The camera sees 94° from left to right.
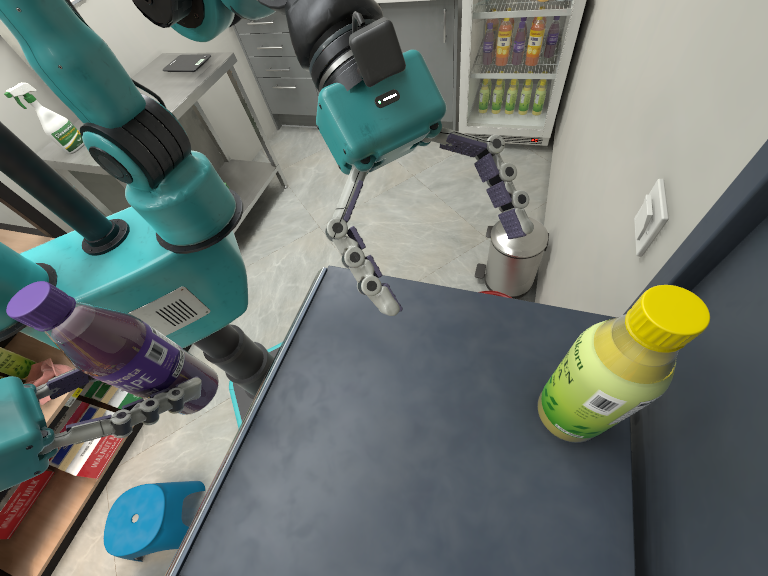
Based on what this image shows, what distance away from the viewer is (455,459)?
0.369 meters

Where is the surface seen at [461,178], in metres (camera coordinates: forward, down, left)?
(2.412, -0.741, -0.524)

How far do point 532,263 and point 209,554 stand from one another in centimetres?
156.4

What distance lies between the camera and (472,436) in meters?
0.379

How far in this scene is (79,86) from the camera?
1.447 feet

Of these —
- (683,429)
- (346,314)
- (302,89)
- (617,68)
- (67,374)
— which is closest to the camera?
(683,429)

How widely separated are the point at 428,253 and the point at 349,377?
1717mm

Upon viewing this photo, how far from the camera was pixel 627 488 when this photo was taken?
1.098 feet

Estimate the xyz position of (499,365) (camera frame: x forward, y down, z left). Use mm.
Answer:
(417, 91, -135)

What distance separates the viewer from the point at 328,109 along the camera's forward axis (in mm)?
239

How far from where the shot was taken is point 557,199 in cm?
170.9

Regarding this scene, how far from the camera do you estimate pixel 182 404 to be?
37.5 cm

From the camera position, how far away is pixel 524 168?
2.376 metres

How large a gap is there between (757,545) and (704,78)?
1.779ft

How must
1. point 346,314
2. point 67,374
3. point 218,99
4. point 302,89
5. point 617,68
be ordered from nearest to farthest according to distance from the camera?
point 67,374
point 346,314
point 617,68
point 218,99
point 302,89

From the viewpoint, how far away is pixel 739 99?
1.264ft

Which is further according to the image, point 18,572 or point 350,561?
point 18,572

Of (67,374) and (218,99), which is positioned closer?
(67,374)

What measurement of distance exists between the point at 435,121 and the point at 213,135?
2607mm

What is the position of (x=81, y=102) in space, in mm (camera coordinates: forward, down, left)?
(457, -238, 388)

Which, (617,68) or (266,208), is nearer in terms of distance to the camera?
(617,68)

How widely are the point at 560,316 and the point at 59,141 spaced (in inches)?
78.32

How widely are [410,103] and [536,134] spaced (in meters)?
2.477
